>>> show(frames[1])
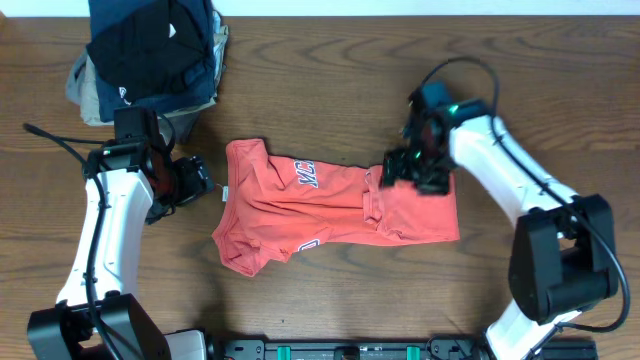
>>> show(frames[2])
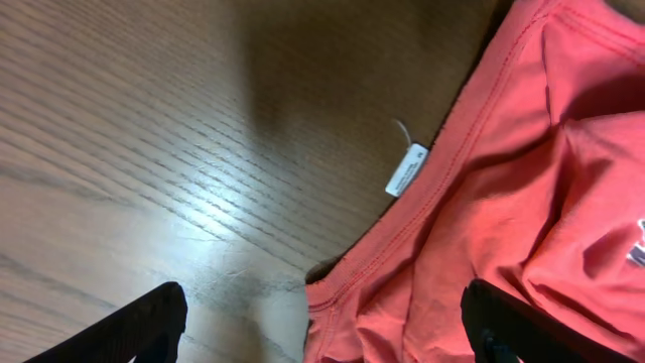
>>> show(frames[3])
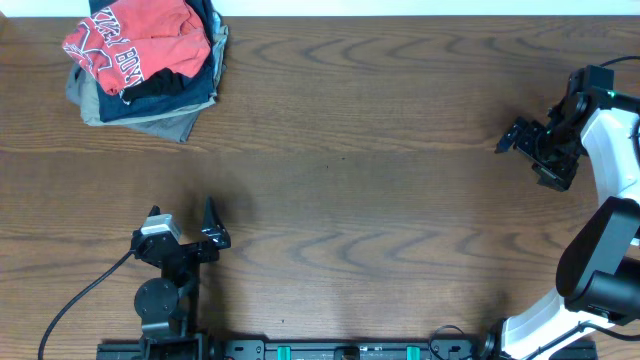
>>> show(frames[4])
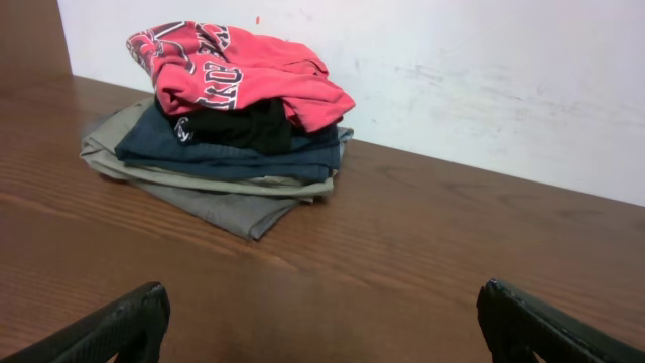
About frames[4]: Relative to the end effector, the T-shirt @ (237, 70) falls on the left.
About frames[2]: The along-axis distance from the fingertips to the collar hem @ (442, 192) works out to 97 millimetres.
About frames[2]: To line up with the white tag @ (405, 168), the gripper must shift right.
